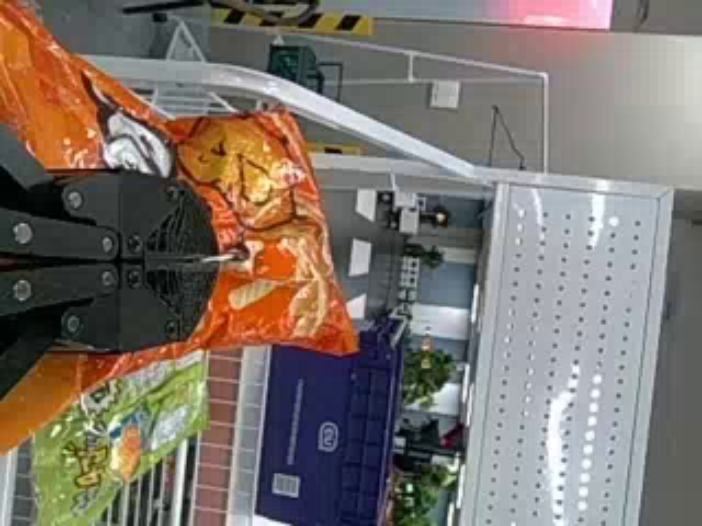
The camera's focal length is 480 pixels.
Q1. How far off is the spot at <536, 90> from whoever took this picture?
Options: 3.56m | 6.14m | 2.07m
A1. 2.07m

Q2. How far off is the spot at <218, 33> from whoever took this picture?
Options: 2.31m | 0.55m | 4.71m | 1.13m
A2. 2.31m

Q3. How far off is the spot at <306, 73> from whoever took this picture?
Options: 1.38m | 2.00m
A3. 2.00m

Q4. How far off is the spot at <626, 95> from whoever took this picture?
Options: 2.02m | 1.15m
A4. 2.02m

